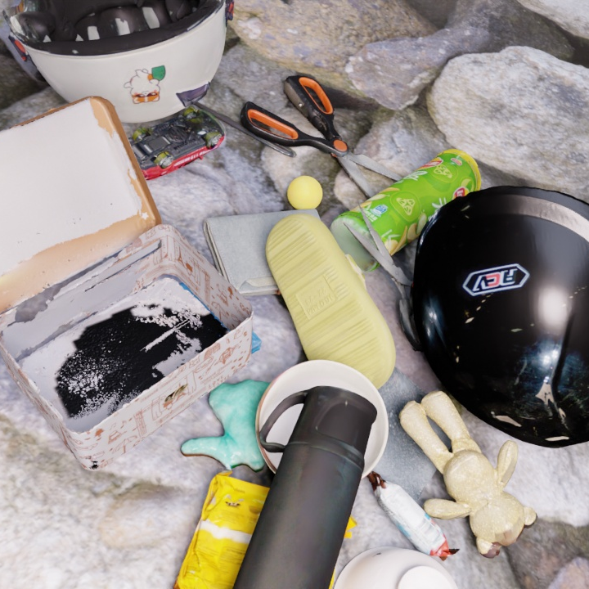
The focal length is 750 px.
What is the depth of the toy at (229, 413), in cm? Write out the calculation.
Edge pixels: (226, 383), (226, 469)
Actual size parallel to the image plane ≈ 7.7 cm
Size in pixels = 469 - 383 = 86 px
Distance from the camera = focal length * actual size / size in pixels = 750 * 7.7 / 86 = 67.2 cm
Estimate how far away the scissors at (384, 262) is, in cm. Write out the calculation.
Edge pixels: (347, 220), (419, 349)
Actual size parallel to the image plane ≈ 15.7 cm
Size in pixels = sqrt((419 - 347)^2 + (349 - 220)^2) = 148 px
Distance from the camera = focal length * actual size / size in pixels = 750 * 15.7 / 148 = 79.6 cm
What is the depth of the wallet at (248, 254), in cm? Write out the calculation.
Edge pixels: (210, 218), (318, 217)
Actual size parallel to the image plane ≈ 11.5 cm
Size in pixels = sqrt((318 - 210)^2 + (218 - 217)^2) = 108 px
Distance from the camera = focal length * actual size / size in pixels = 750 * 11.5 / 108 = 79.9 cm
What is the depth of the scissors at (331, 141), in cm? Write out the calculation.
Edge pixels: (251, 102), (394, 180)
Actual size parallel to the image plane ≈ 20.2 cm
Size in pixels = sqrt((394 - 251)^2 + (180 - 102)^2) = 163 px
Distance from the camera = focal length * actual size / size in pixels = 750 * 20.2 / 163 = 92.9 cm
